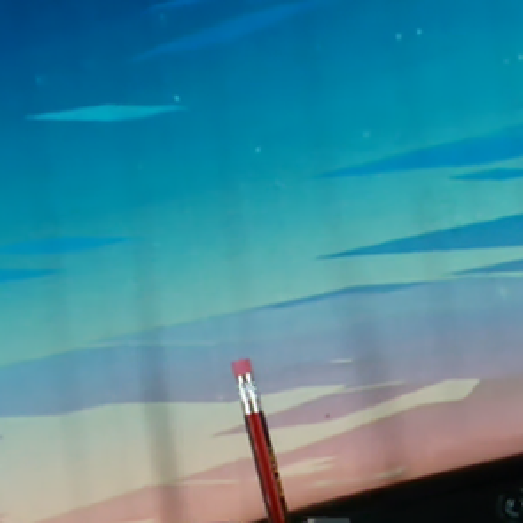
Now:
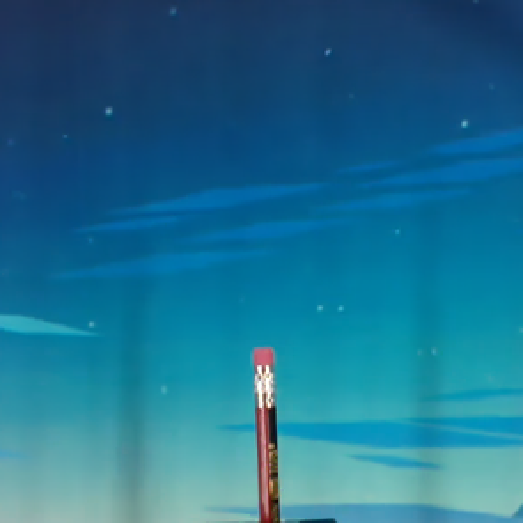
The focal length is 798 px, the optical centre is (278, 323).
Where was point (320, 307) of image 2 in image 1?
[394, 37]
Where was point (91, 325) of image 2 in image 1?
[175, 98]
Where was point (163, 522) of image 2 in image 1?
[276, 278]
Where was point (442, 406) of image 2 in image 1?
out of view
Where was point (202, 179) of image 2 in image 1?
out of view
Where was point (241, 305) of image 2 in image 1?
[316, 52]
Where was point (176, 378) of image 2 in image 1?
[264, 136]
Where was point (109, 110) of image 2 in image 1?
out of view
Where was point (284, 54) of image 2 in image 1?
out of view
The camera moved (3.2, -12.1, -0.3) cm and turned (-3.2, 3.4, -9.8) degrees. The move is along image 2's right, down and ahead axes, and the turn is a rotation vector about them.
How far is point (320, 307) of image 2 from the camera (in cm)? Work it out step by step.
In image 1: (394, 37)
Lens distortion: small
With the camera's turn undone = (394, 37) rotated by (3.2, -3.4, 9.8) degrees = (399, 9)
Parallax in y = 9 - 307 = -298 px
Pixels from centre = 9 - 323 = -314 px
Depth = (focal length · move down - pixels from centre · move ahead) / parallax = (798 · (-12.1) - (-314) · (-0.3)) / (-298) = (-9655.8 - 94.2) / (-298) = -9750 / (-298) = 32.7 cm
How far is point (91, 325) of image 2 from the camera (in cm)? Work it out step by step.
In image 1: (175, 98)
Lens distortion: small
With the camera's turn undone = (175, 98) rotated by (3.2, -3.4, 9.8) degrees = (169, 28)
Parallax in y = 28 - 325 = -297 px
Pixels from centre = 28 - 323 = -295 px
Depth = (focal length · move down - pixels from centre · move ahead) / parallax = (798 · (-12.1) - (-295) · (-0.3)) / (-297) = (-9655.8 - 88.5) / (-297) = -9744.3 / (-297) = 32.8 cm
